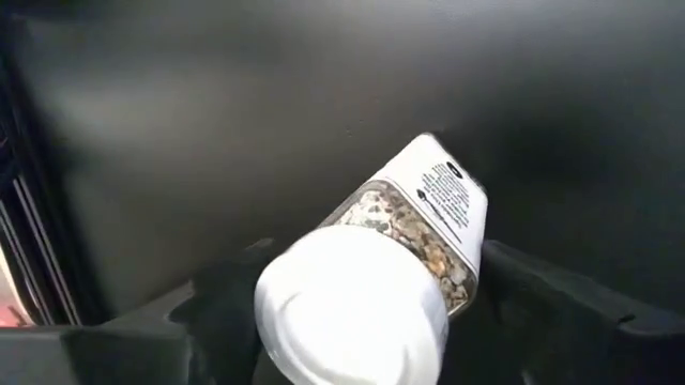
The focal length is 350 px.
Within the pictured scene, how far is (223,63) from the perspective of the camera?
20.2 cm

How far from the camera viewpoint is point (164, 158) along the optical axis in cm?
25.5

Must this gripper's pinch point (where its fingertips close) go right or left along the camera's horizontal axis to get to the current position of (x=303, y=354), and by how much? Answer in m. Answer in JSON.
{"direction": "left", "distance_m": 0.020}

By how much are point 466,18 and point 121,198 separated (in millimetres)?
296

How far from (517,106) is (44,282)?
45.1 cm

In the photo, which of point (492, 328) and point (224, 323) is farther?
point (492, 328)

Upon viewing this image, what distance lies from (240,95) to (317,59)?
56 mm

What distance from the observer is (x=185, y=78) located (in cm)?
21.8

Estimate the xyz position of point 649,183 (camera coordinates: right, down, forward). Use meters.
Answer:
(0.122, -0.005, 0.137)

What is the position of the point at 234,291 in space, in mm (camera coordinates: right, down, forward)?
(-24, 22, 77)

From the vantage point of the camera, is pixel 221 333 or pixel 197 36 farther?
pixel 197 36

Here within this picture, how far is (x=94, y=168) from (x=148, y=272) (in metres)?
0.103

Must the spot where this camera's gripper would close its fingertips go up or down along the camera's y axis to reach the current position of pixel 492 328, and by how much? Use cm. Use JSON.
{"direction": "down", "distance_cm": 5.5}

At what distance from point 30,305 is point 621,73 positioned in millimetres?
535

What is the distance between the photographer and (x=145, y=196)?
0.281 meters

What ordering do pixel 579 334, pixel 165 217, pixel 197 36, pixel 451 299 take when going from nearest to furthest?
pixel 579 334
pixel 451 299
pixel 197 36
pixel 165 217

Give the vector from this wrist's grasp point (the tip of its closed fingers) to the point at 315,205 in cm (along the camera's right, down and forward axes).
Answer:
(-2.7, -1.2, 10.1)

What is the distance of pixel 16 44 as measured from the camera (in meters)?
0.279

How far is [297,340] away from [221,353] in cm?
2.0

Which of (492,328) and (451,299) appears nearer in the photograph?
(451,299)

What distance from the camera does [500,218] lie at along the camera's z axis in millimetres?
167

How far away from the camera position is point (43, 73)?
0.918 feet

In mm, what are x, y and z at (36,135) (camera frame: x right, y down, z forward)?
(-276, -54, 312)

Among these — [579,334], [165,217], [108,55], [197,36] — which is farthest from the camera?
[165,217]

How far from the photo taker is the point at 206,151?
233 mm

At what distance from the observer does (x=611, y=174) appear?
141 millimetres

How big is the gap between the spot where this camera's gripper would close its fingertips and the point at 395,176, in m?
0.026
